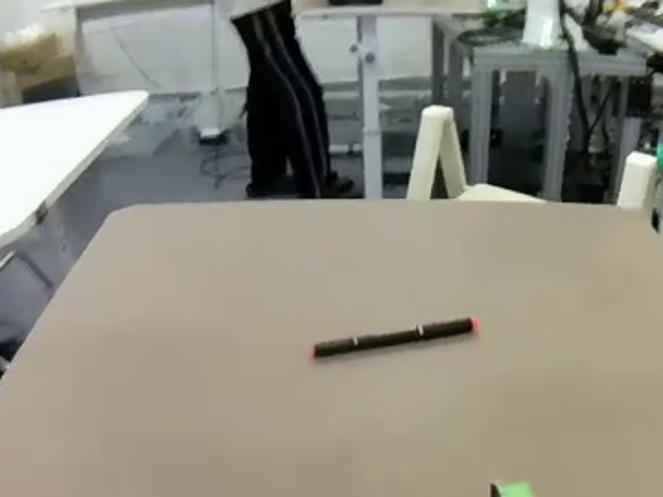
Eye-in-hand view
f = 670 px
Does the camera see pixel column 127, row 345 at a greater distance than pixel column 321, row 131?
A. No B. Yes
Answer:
A. No
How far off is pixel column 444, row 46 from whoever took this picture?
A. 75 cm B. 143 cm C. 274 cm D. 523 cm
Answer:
C. 274 cm
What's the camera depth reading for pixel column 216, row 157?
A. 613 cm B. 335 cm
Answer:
B. 335 cm
